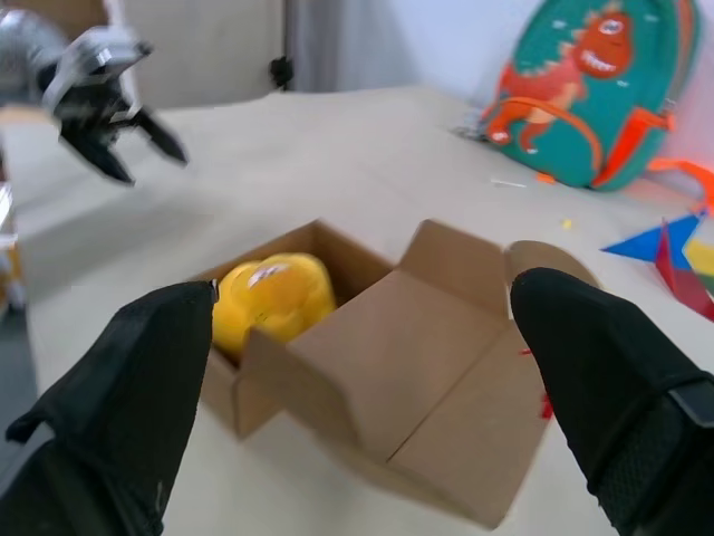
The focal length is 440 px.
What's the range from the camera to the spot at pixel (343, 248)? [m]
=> 0.336 meters.
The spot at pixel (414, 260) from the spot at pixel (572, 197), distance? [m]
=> 0.406 meters.
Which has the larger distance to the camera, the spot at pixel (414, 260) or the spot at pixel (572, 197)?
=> The spot at pixel (572, 197).
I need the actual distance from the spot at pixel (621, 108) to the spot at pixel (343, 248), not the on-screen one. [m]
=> 0.472 meters.
